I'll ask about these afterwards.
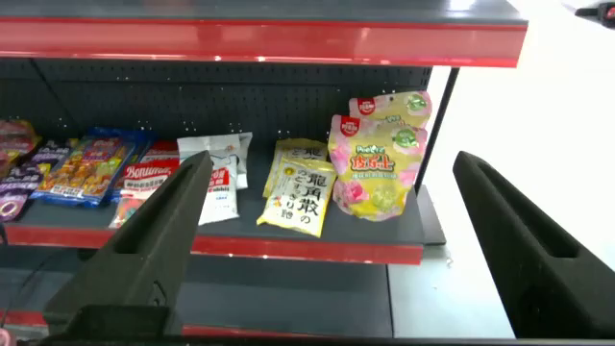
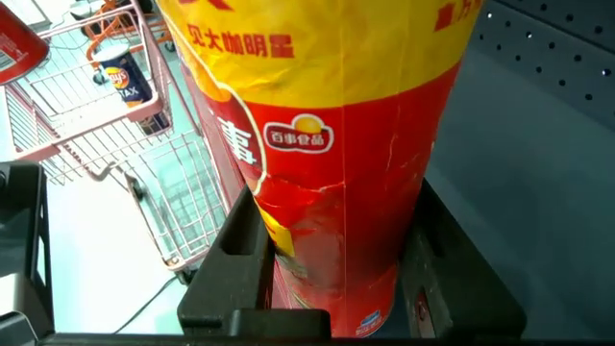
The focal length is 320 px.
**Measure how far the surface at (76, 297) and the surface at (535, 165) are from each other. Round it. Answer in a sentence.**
They're about 153 centimetres apart.

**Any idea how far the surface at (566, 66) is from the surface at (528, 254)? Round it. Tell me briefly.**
approx 19 centimetres

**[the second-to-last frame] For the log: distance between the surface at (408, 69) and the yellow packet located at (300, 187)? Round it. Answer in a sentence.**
They're about 35 centimetres apart.

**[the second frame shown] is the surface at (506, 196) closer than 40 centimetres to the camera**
yes

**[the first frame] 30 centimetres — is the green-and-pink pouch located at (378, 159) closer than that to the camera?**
no

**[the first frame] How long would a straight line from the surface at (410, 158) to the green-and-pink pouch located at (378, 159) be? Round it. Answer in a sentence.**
I'd say 6 centimetres.

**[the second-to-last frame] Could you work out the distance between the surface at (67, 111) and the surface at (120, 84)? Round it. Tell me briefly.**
~20 centimetres

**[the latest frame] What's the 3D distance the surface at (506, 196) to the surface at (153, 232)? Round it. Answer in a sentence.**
The distance is about 135 centimetres.

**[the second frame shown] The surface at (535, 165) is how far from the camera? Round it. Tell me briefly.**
Roughly 25 centimetres.

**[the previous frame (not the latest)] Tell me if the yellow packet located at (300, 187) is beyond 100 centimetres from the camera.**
no

